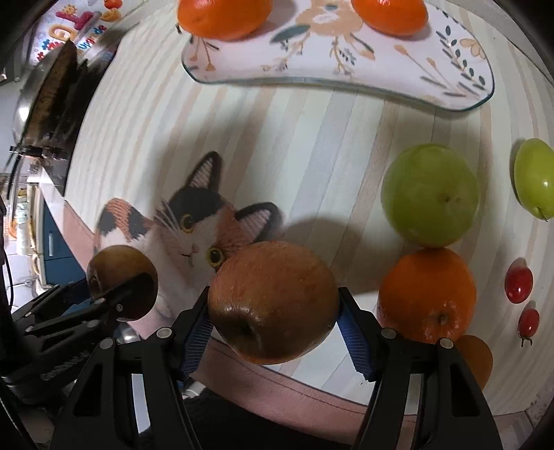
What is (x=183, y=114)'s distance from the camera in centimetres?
17.0

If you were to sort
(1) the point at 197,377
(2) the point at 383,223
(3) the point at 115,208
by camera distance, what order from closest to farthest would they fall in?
(2) the point at 383,223
(1) the point at 197,377
(3) the point at 115,208

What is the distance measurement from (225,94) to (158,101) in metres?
0.101

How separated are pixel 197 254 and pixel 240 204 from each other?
0.188 ft

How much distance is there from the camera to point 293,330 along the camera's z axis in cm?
7.8

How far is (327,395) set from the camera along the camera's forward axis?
14.0 cm

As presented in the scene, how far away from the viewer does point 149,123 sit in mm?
187

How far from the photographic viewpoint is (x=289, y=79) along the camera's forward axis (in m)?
0.126

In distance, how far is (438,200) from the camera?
0.217 ft

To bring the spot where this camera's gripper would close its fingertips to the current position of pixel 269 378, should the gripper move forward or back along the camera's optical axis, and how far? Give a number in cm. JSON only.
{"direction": "forward", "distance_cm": 2.6}

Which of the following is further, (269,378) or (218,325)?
(269,378)

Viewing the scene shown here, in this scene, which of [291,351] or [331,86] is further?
[331,86]

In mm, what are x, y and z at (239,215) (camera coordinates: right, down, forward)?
(-26, -15, 155)

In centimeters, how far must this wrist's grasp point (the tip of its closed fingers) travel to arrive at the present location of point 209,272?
6.6

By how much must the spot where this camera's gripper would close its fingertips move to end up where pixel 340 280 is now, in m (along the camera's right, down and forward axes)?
(0.042, -0.007, 0.005)

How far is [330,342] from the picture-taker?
0.454 feet

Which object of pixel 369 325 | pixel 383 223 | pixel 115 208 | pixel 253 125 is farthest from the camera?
pixel 115 208

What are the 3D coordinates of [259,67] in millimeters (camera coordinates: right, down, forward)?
(-13, -136, 134)

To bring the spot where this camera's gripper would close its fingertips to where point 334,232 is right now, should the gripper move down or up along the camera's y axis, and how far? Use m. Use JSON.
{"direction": "up", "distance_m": 0.038}

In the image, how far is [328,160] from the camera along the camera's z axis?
133mm

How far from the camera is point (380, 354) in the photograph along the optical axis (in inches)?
2.49

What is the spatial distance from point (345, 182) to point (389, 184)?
4.2cm

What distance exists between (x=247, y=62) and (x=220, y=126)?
0.064 m

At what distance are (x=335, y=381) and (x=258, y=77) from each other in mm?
242

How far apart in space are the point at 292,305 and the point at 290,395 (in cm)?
13.5

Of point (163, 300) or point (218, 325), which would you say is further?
point (163, 300)

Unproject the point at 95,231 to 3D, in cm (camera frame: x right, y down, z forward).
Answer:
(-27.0, -0.6, 23.6)
